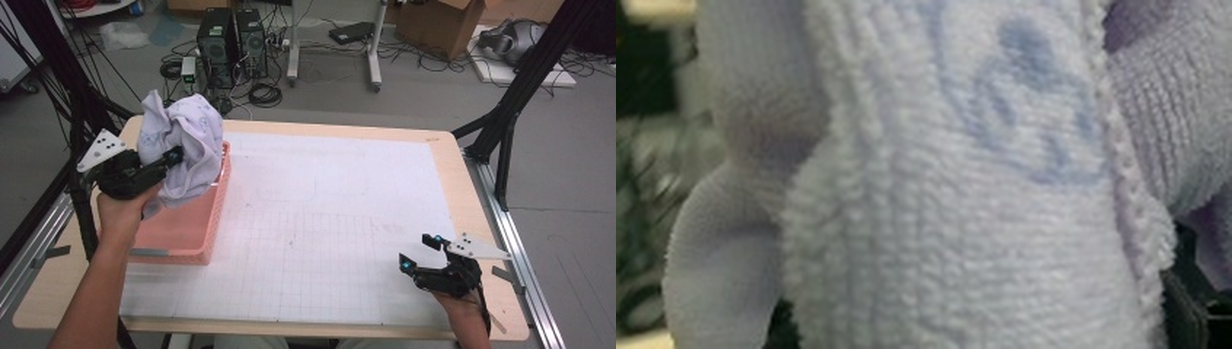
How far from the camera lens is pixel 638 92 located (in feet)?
8.522

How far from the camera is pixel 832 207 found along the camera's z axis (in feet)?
0.203

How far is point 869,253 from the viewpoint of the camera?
0.198 feet

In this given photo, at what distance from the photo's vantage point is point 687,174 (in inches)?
84.54

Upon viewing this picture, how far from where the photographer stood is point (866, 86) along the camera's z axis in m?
0.064

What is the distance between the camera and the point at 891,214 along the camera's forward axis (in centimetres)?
6.1

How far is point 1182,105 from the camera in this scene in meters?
0.086

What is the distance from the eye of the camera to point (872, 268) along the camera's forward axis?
0.198ft

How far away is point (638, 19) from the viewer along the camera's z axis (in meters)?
1.388

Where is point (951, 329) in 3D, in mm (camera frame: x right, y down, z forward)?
(3, 14, 58)
